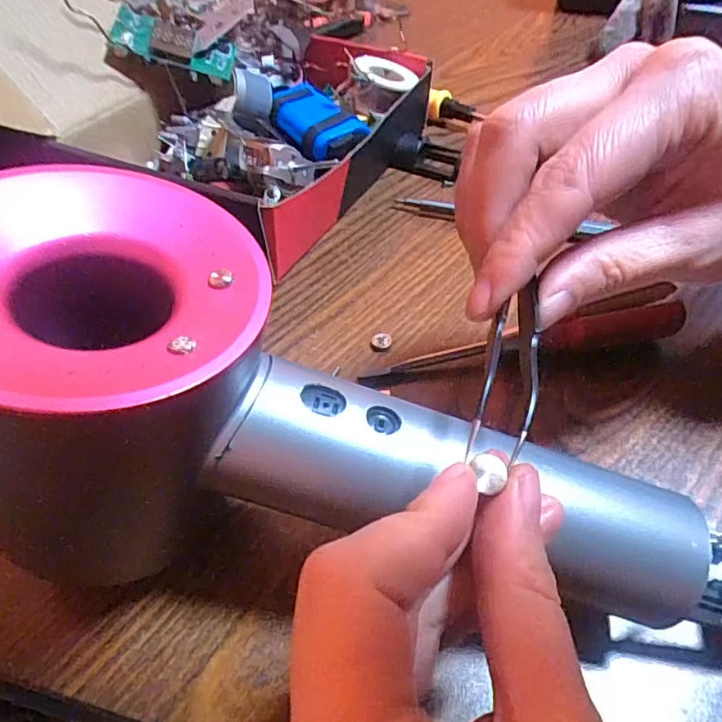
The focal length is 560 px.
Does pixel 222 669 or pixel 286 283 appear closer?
pixel 222 669

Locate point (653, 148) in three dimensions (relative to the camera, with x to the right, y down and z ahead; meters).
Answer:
(0.071, -0.052, 0.136)

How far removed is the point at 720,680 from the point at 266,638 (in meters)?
0.133

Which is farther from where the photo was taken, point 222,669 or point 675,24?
point 675,24

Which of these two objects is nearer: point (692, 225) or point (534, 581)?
point (534, 581)

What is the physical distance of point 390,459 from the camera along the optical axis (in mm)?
145

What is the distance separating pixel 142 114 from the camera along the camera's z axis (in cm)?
32.2

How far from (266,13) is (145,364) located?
328 millimetres

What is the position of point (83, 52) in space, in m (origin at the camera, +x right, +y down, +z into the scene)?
(-0.149, -0.166, 0.301)

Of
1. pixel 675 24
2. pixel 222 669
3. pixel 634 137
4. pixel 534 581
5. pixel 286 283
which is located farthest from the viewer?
pixel 675 24

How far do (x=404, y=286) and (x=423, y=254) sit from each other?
2.9cm

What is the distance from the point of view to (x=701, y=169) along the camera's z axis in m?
0.144

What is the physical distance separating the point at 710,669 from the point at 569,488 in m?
0.072

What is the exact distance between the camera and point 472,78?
450mm

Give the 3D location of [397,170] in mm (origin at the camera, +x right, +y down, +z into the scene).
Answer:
(23, -119, 351)

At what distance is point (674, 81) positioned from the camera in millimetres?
134

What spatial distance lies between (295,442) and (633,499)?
9.5cm

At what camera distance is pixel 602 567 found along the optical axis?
0.482 ft

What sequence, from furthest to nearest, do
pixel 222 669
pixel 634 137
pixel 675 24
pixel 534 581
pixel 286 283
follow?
pixel 675 24
pixel 286 283
pixel 222 669
pixel 634 137
pixel 534 581

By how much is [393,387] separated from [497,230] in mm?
103

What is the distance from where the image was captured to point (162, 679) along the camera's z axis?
16.0cm

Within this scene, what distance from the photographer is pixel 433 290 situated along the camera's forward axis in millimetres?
280

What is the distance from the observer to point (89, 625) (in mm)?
170
